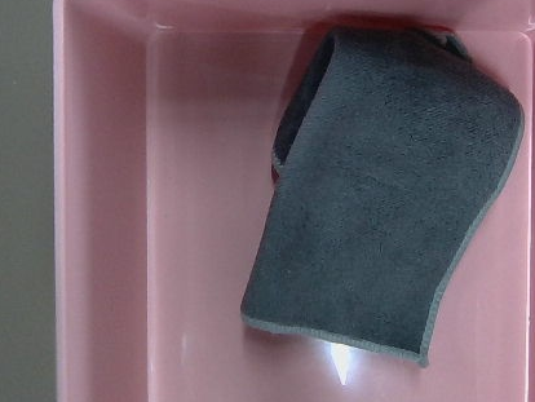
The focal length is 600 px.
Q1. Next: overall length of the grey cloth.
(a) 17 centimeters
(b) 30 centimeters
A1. (a) 17 centimeters

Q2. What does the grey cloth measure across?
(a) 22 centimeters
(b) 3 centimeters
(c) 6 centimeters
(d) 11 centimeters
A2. (d) 11 centimeters

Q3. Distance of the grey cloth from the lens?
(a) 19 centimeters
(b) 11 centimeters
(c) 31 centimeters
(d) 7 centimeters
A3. (c) 31 centimeters

